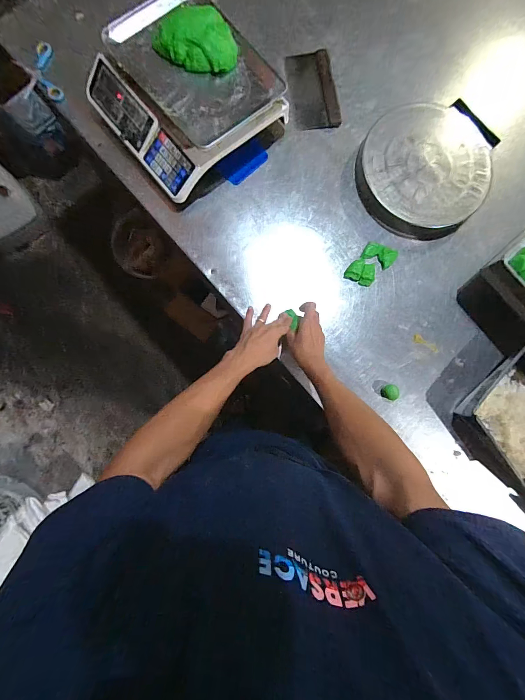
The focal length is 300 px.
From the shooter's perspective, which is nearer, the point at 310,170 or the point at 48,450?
the point at 310,170

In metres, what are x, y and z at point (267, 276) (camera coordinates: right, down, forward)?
(0.012, -0.172, 0.706)

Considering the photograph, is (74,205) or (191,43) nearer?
(191,43)

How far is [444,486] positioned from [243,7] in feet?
4.172

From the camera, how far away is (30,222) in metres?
1.369

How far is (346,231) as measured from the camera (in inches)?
27.93

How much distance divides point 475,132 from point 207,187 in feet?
2.141

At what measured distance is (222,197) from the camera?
2.310 ft

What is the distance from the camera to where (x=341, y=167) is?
0.730 meters

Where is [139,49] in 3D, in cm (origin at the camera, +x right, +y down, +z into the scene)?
(-24.6, -60.0, 60.1)

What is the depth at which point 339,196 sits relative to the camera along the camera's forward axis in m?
0.721

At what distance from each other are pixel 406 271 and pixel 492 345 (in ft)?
0.824

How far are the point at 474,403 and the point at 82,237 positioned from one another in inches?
67.38

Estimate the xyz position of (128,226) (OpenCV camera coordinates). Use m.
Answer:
(-0.572, -0.529, 1.288)

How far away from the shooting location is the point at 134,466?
35.3cm

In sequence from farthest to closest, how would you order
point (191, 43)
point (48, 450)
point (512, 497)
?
point (48, 450)
point (512, 497)
point (191, 43)

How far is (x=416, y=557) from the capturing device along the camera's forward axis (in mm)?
249

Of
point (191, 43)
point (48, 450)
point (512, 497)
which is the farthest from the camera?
point (48, 450)

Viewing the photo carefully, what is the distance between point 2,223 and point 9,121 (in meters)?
0.384

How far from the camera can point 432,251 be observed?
722 mm

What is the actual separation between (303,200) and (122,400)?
4.080 feet

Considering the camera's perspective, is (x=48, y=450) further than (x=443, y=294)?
Yes

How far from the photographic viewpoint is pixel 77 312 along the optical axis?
1.480 m
